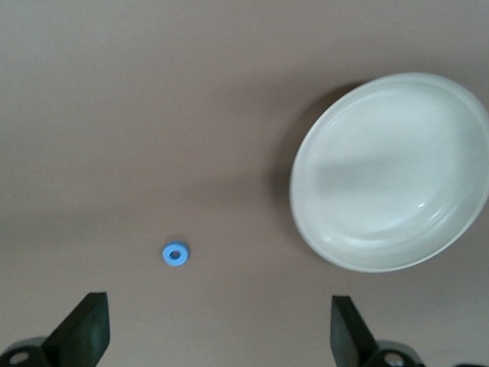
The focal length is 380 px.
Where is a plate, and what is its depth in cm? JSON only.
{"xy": [394, 168], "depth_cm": 37.6}
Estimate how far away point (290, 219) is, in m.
0.392
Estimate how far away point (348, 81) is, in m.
0.349
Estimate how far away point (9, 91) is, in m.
0.332
